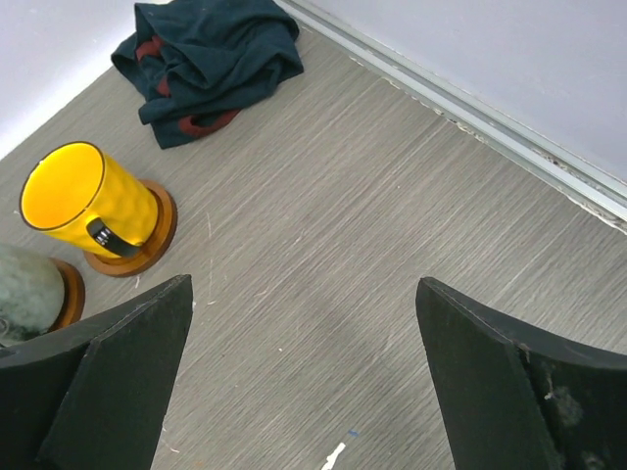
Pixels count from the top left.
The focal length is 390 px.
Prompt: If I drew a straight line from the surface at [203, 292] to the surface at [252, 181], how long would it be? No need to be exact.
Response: About 5 in apart.

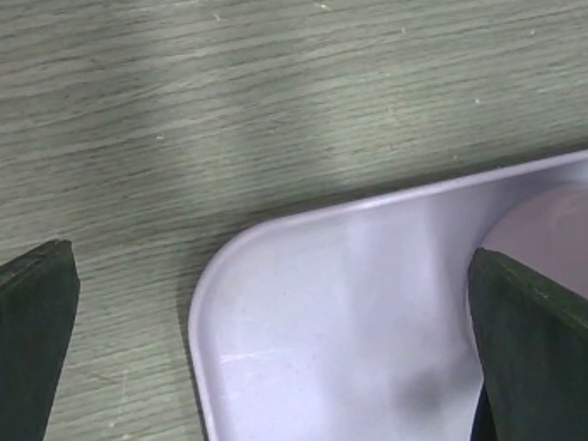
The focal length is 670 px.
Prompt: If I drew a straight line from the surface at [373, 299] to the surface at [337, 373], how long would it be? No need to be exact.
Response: About 1 in apart.

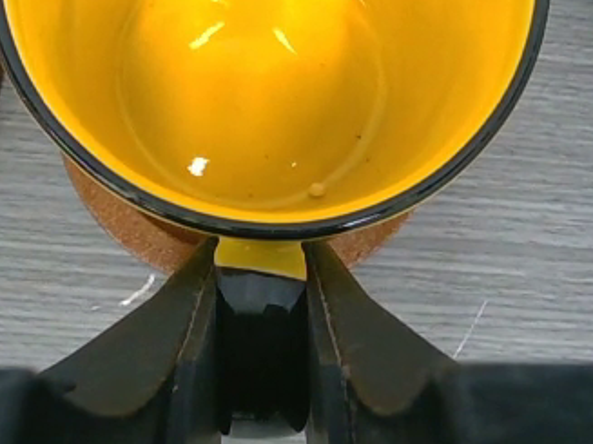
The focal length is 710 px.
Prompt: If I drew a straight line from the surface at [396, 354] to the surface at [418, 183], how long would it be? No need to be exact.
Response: About 1 in apart.

